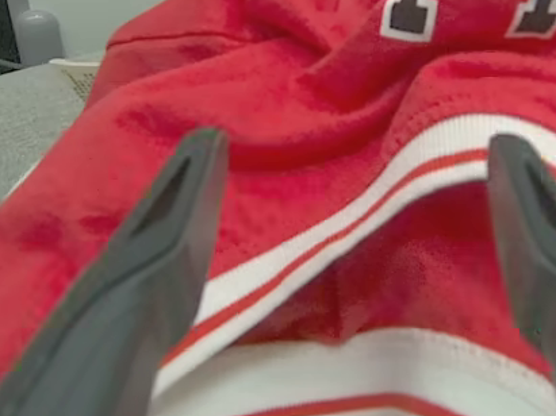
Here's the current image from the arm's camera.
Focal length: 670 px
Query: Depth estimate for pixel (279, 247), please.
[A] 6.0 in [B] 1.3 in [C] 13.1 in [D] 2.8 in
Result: [A] 6.0 in
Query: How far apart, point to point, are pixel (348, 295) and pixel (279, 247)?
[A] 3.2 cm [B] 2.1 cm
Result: [B] 2.1 cm
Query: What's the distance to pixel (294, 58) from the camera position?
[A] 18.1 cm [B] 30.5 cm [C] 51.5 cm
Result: [A] 18.1 cm
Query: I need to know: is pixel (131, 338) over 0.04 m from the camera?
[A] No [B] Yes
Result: [B] Yes
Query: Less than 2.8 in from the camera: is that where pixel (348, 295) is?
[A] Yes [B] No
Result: [B] No
